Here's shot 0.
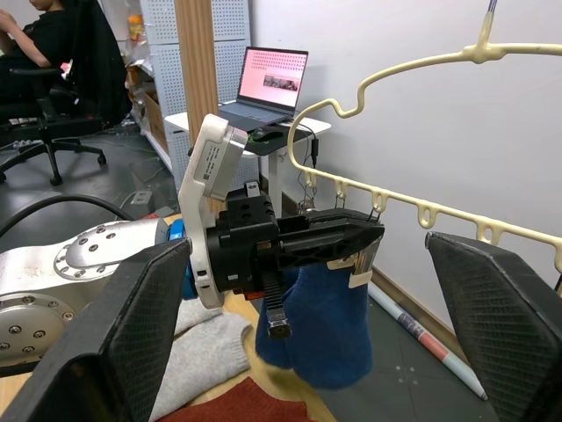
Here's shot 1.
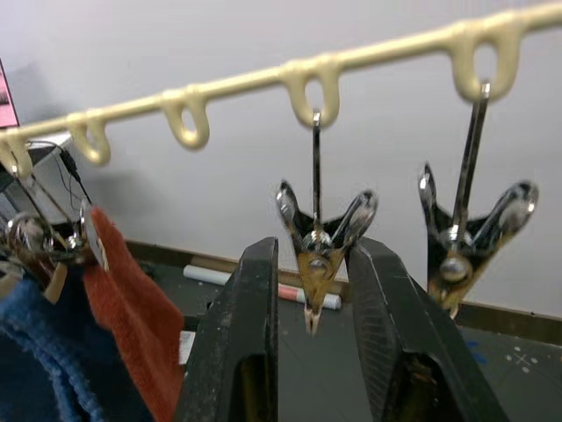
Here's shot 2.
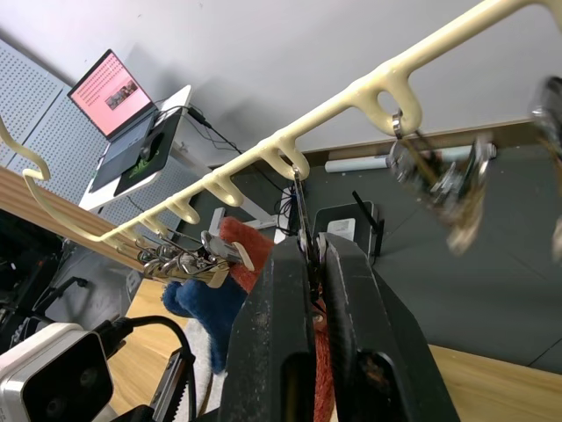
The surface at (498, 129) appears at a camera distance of 984 mm.
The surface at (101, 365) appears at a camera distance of 168 mm.
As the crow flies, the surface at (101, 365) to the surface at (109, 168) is 1140 mm.
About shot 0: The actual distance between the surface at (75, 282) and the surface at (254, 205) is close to 109 mm.
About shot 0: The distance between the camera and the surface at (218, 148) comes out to 187 mm.
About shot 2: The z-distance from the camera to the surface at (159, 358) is 505 mm.
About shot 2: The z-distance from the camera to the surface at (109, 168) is 1169 mm.
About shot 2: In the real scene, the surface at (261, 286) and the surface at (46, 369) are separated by 135 mm, point to point.
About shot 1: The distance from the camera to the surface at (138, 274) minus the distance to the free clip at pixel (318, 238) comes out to 86 mm.
